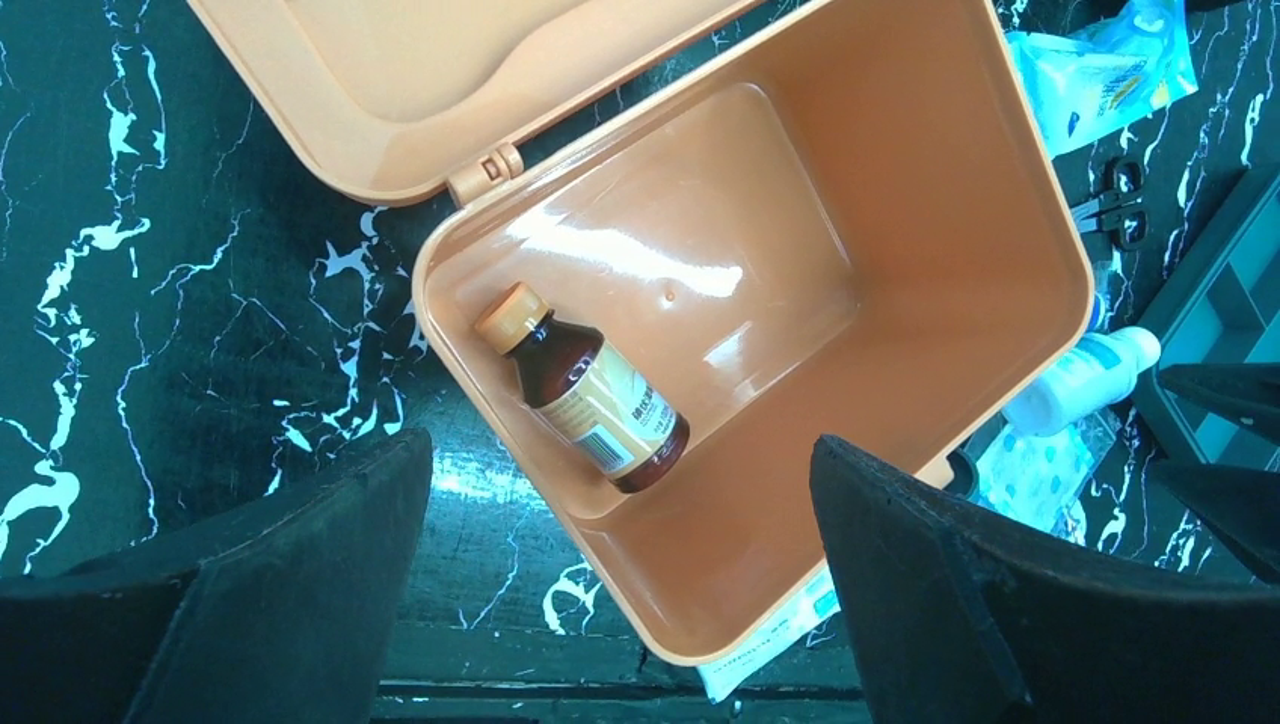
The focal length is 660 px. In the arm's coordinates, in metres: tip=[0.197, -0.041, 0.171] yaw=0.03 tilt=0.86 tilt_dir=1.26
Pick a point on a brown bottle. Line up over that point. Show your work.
Brown bottle: pixel (589, 392)
Spot straight below the gripper: (499, 380)
Gap right in the picture ≈ 0.029 m
Gap up in the picture ≈ -0.002 m
Picture right, in the arm's axes = (cos(yaw), sin(yaw)) = (cos(0.03), sin(0.03)) = (1.000, 0.030)
Picture up, in the arm's axes = (-sin(yaw), cos(yaw)) = (-0.030, 1.000)
Move = gap right × picture right + gap up × picture up = 0.029 × (1.000, 0.030) + (-0.002) × (-0.030, 1.000) = (0.029, -0.001) m
Goal = tip + move = (0.197, -0.041) + (0.029, -0.001) = (0.226, -0.042) m
Distance to move = √(0.029² + (-0.001)²) = 0.029 m
Lined up before the move (within 0.02 m)? 0.029 ≥ 0.02, so no
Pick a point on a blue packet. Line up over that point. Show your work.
Blue packet: pixel (1108, 74)
Spot straight below the gripper: (499, 380)
Gap right in the picture ≈ 0.343 m
Gap up in the picture ≈ 0.166 m
Picture right, in the arm's axes = (cos(yaw), sin(yaw)) = (cos(0.03), sin(0.03)) = (1.000, 0.030)
Picture up, in the arm's axes = (-sin(yaw), cos(yaw)) = (-0.030, 1.000)
Move = gap right × picture right + gap up × picture up = 0.343 × (1.000, 0.030) + 0.166 × (-0.030, 1.000) = (0.338, 0.176) m
Goal = tip + move = (0.197, -0.041) + (0.338, 0.176) = (0.535, 0.135) m
Distance to move = √(0.338² + 0.176²) = 0.381 m
Lined up before the move (within 0.02 m)? 0.381 ≥ 0.02, so no
